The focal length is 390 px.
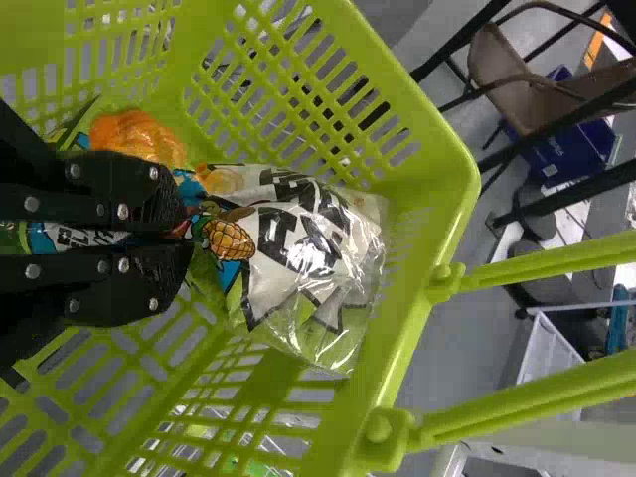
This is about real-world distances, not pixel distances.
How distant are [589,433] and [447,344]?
55.49 inches

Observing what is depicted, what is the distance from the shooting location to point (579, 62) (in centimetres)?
295.2

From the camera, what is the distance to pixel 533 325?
167.5cm

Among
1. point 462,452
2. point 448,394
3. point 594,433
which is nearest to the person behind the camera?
point 594,433

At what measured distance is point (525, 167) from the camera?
84.42 inches

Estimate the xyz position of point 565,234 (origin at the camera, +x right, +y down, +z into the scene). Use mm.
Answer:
(1321, -12, 2108)

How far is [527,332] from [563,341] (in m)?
0.167

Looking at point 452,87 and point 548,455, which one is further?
point 452,87

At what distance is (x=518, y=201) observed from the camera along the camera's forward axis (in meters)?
1.985

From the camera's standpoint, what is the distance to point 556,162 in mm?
2050

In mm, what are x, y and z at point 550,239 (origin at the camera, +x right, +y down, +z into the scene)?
(1175, 20, 2008)

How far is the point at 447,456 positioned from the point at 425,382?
127.3 centimetres

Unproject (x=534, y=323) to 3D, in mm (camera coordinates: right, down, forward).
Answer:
(910, 376, 1672)

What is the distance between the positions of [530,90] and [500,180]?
591mm

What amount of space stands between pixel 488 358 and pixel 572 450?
1561 mm

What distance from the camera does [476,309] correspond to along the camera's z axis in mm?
1604

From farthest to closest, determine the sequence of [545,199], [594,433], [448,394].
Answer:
[545,199]
[448,394]
[594,433]

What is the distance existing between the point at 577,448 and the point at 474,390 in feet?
4.860

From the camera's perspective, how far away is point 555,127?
37.61 inches

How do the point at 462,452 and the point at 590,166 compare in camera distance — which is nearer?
the point at 462,452

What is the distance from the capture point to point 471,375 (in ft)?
4.834

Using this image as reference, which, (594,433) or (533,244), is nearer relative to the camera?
(594,433)

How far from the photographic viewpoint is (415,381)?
52.75 inches
